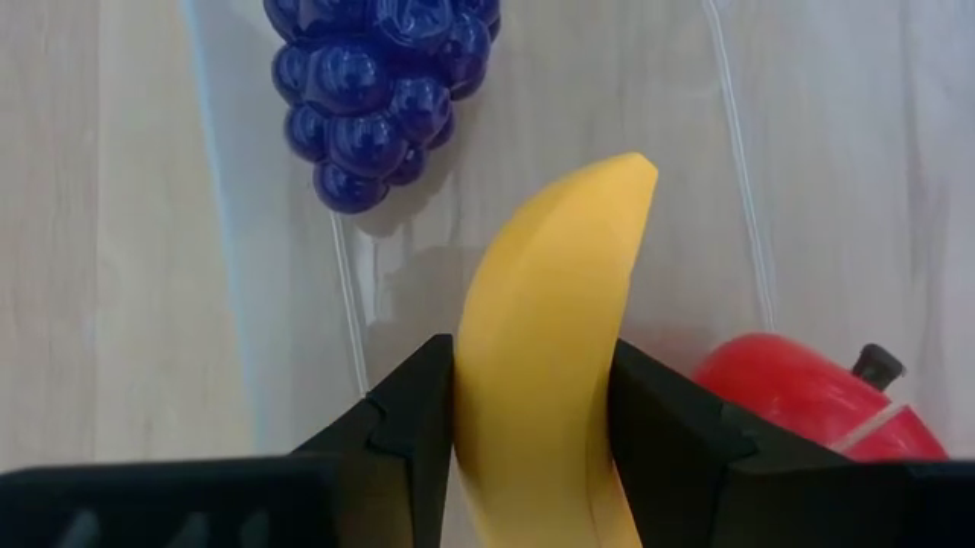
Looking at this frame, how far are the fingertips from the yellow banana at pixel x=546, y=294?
3.2 centimetres
